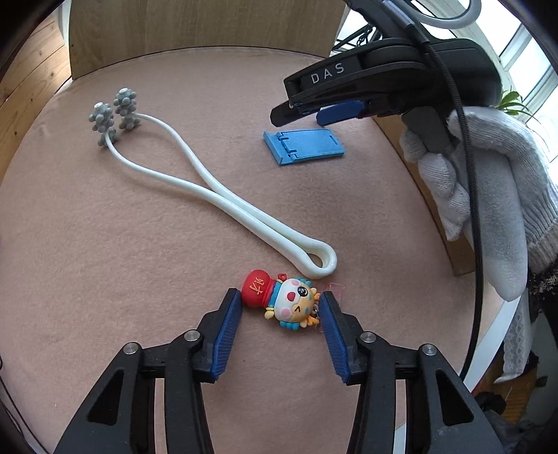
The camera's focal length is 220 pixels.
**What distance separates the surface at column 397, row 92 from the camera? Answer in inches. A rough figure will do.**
3 inches from the camera.

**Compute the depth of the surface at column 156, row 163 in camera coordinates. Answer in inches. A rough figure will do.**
Close to 6 inches.

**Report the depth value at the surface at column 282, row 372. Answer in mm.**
Maybe 114 millimeters.

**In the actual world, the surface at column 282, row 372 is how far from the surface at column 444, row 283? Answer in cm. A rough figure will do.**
My estimate is 18 centimeters.

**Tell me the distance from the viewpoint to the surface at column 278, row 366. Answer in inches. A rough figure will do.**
Its depth is about 5 inches.

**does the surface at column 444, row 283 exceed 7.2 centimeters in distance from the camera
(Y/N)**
Y.

